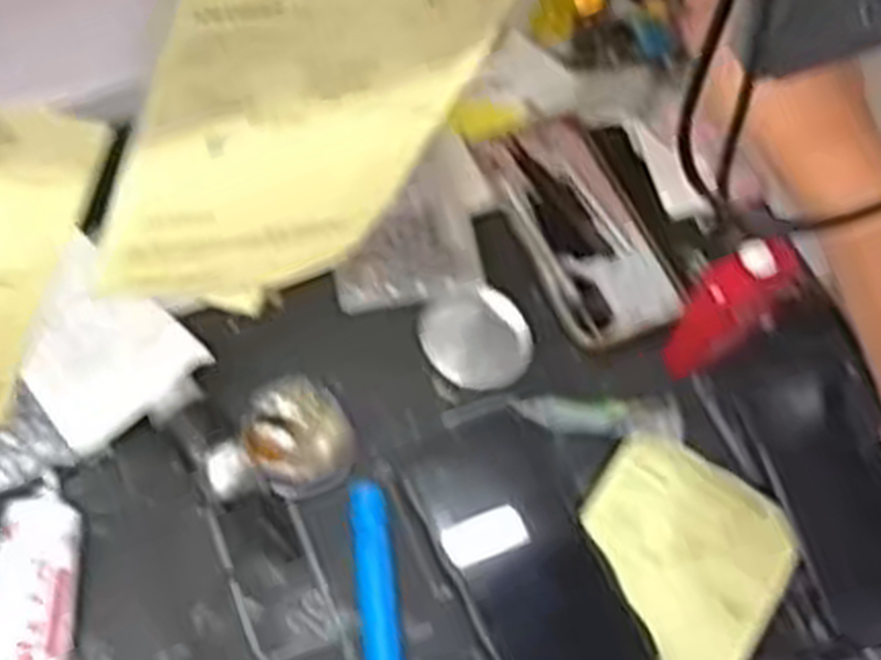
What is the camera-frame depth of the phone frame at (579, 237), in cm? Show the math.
Edges: (538, 125), (644, 337)
Actual span across the view ≈ 15.3 cm
Span in the image = √((644 − 538)² + (337 − 125)²) = 237 px
Focal length ≈ 1210 px
Depth = focal length × actual span ÷ span in the image = 1210 × 15.3 ÷ 237 = 78.1 cm
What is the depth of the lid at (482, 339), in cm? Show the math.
Edges: (417, 337), (532, 337)
Actual span across the view ≈ 7.1 cm
Span in the image = 532 − 417 = 115 px
Depth = focal length × actual span ÷ span in the image = 1210 × 7.1 ÷ 115 = 74.7 cm
